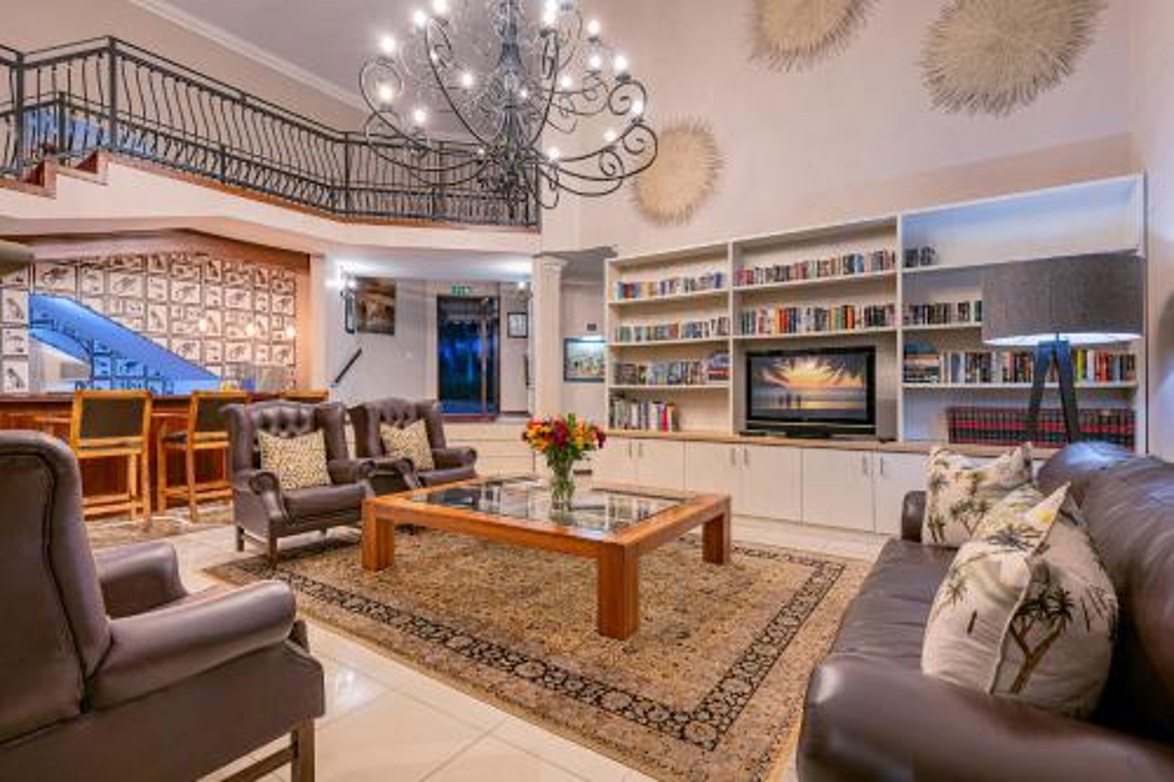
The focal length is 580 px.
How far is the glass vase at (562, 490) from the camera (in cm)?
331.4
